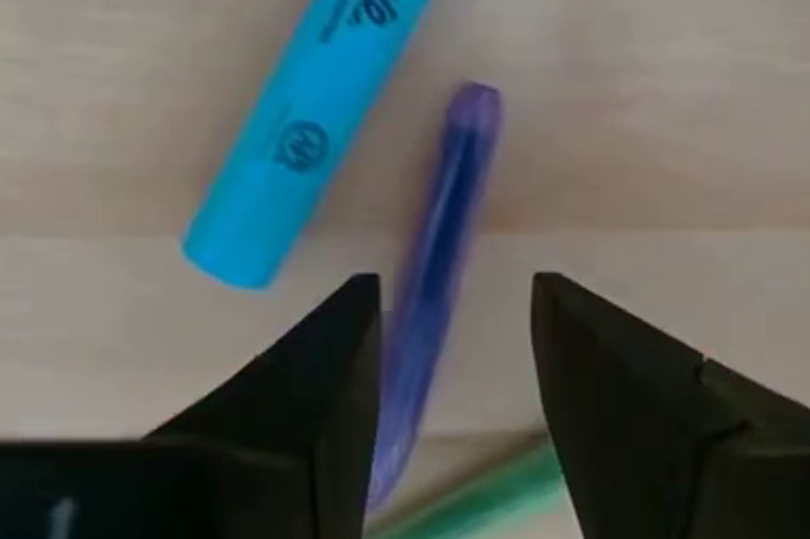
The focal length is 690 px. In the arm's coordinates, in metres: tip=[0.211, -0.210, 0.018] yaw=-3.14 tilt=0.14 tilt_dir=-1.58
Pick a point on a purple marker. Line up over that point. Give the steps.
Purple marker: at (447, 206)
Going straight down, the gripper lands at: (449, 256)
Error right in the picture ≈ -0.001 m
Error up in the picture ≈ 0.010 m
Picture right, in the arm's axes = (cos(yaw), sin(yaw)) = (cos(-3.14), sin(-3.14)) = (-1.000, -0.002)
Picture up, in the arm's axes = (-sin(yaw), cos(yaw)) = (0.002, -1.000)
Move = error right * picture right + error up * picture up = -0.001 * (-1.000, -0.002) + 0.010 * (0.002, -1.000) = (0.001, -0.010) m
New position = tip + move = (0.211, -0.210) + (0.001, -0.010) = (0.212, -0.220) m
Length of the move = sqrt(0.001^2 + (-0.010)^2) = 0.010 m
Lined up before moving (within 0.02 m)? 0.010 < 0.02, so yes
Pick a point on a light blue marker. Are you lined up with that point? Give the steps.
Light blue marker: at (362, 26)
Going straight down, the gripper lands at: (449, 256)
Error right in the picture ≈ -0.016 m
Error up in the picture ≈ 0.044 m
Picture right, in the arm's axes = (cos(yaw), sin(yaw)) = (cos(-3.14), sin(-3.14)) = (-1.000, -0.002)
Picture up, in the arm's axes = (-sin(yaw), cos(yaw)) = (0.002, -1.000)
Move = error right * picture right + error up * picture up = -0.016 * (-1.000, -0.002) + 0.044 * (0.002, -1.000) = (0.016, -0.044) m
New position = tip + move = (0.211, -0.210) + (0.016, -0.044) = (0.227, -0.254) m
Length of the move = sqrt(0.016^2 + (-0.044)^2) = 0.047 m
Lined up (within 0.02 m)? 0.047 >= 0.02, so no
